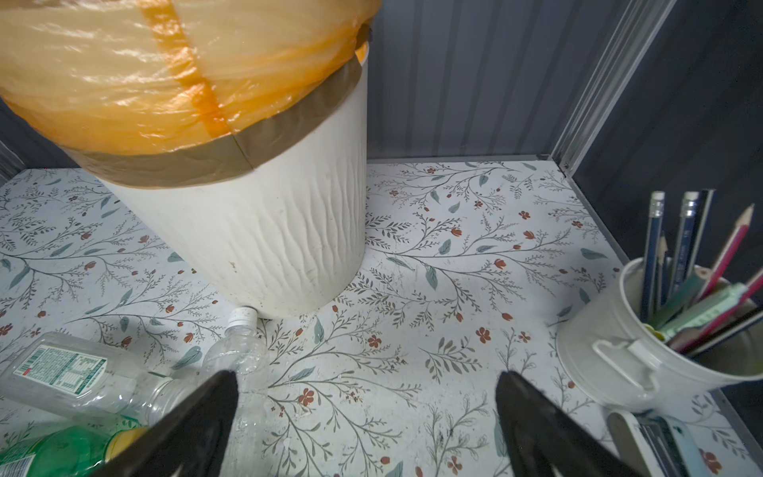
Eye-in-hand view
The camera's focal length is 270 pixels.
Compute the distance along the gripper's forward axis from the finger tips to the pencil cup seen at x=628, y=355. about 84 mm
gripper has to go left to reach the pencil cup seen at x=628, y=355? no
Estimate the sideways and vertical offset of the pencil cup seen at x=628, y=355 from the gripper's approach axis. 208 mm to the right; 89 mm down
